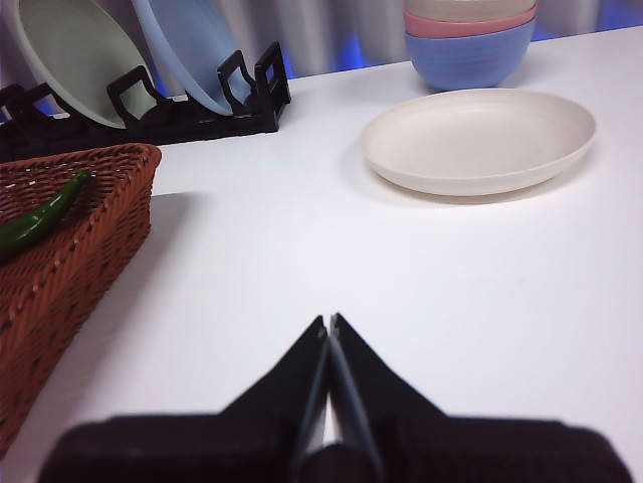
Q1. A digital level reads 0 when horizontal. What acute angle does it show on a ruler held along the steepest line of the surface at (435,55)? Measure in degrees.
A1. Roughly 74 deg

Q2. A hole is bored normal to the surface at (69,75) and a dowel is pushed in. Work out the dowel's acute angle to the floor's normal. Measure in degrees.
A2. Roughly 70 deg

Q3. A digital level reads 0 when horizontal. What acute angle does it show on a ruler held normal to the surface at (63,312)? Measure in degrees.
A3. Roughly 21 deg

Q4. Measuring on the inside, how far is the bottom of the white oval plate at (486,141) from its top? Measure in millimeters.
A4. Roughly 25 millimeters

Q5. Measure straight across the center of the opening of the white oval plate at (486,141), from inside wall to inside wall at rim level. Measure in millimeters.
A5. Roughly 191 millimeters

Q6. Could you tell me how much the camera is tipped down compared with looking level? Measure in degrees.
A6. Roughly 34 deg

